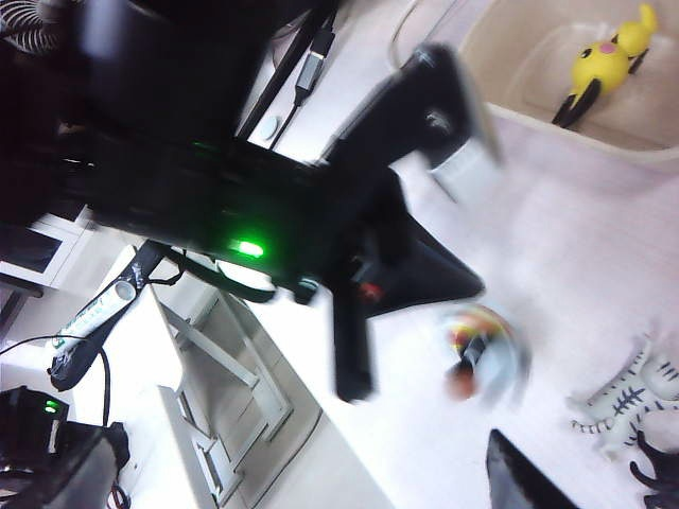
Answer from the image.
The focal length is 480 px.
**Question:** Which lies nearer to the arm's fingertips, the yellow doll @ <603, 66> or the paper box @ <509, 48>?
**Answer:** yellow doll

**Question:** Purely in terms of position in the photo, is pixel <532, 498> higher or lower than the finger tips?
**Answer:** lower

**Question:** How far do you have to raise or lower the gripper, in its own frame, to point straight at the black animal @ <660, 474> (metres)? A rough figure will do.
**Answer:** down: 0.12

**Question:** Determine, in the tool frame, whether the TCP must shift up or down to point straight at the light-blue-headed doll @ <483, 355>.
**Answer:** down

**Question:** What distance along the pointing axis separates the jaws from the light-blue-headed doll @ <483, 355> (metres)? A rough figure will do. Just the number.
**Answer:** 0.16

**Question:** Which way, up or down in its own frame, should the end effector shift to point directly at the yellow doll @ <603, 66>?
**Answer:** up

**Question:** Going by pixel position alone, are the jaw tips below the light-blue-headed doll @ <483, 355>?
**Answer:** yes

